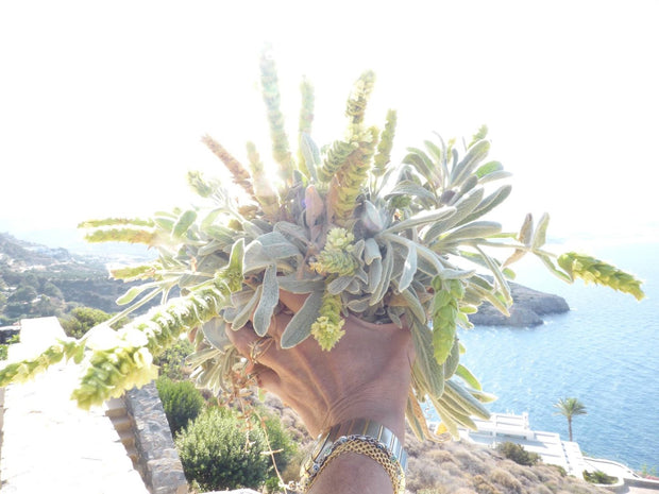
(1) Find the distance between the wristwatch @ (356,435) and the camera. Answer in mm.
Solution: 315 mm
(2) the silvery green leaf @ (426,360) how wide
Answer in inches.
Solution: 0.5 in
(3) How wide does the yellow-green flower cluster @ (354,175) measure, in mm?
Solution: 18 mm
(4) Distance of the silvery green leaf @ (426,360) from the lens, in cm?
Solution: 33.6 cm
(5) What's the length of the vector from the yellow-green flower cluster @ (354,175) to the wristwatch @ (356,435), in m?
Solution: 0.159 m
